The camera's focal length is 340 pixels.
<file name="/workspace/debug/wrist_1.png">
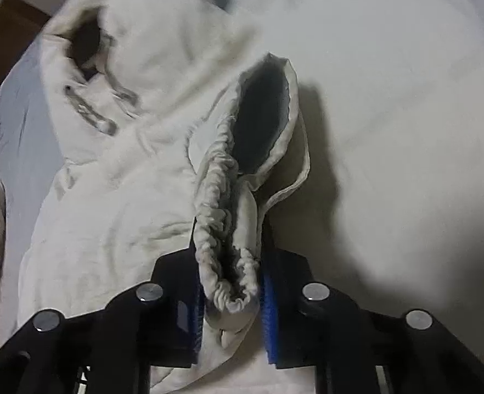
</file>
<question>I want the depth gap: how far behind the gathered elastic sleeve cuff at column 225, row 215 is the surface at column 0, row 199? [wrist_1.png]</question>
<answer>24.6 inches</answer>
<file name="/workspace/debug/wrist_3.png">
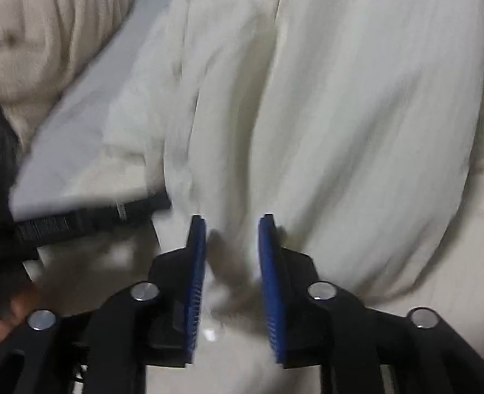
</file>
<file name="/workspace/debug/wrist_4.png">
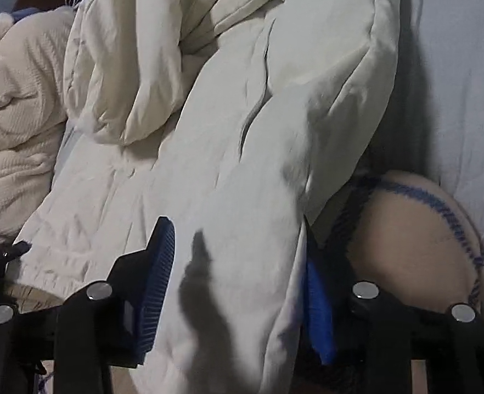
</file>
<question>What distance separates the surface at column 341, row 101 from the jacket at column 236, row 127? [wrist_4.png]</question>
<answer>4.3 inches</answer>
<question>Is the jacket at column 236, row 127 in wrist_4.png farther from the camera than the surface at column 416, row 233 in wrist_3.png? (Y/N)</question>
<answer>Y</answer>
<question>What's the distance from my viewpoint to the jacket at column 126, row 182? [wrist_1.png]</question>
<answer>11.1 inches</answer>
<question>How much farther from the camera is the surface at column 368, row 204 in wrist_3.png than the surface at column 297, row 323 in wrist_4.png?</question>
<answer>1.4 inches</answer>
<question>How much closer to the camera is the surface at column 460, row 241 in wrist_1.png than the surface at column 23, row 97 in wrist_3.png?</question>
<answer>20.6 inches</answer>
